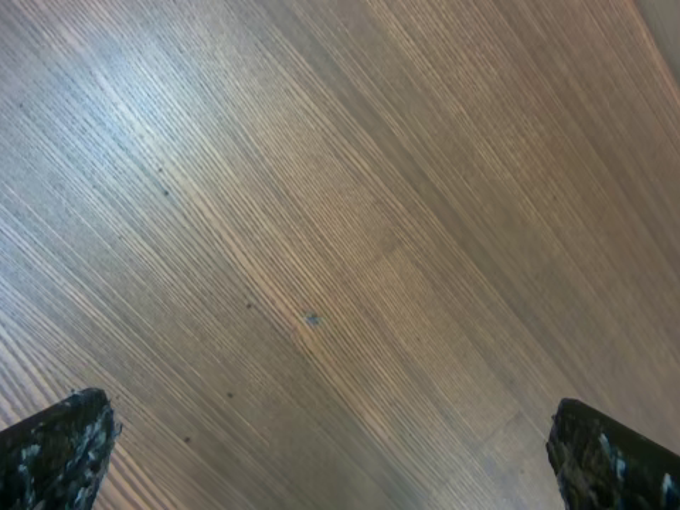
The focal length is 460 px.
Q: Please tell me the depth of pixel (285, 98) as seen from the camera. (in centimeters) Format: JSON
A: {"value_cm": 30.0}
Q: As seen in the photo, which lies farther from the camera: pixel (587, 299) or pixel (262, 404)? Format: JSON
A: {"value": "pixel (587, 299)"}
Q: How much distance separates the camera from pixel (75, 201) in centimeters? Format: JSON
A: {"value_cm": 26.9}
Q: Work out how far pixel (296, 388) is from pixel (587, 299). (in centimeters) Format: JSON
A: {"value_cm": 24.2}
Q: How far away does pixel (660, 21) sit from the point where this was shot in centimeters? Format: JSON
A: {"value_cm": 36.9}
